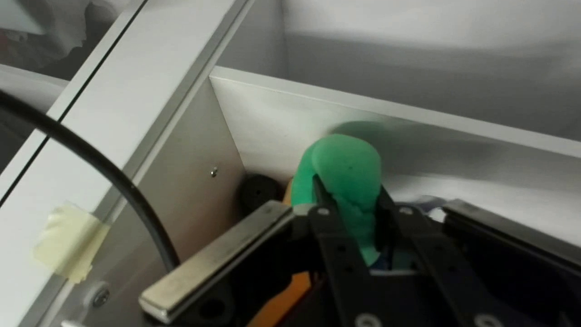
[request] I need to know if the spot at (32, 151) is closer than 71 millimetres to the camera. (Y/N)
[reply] N
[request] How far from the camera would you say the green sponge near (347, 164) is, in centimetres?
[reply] 15.9
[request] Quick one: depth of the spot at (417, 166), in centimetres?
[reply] 19.3
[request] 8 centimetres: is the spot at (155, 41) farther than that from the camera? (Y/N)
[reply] Y
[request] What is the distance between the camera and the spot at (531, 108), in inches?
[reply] 10.2
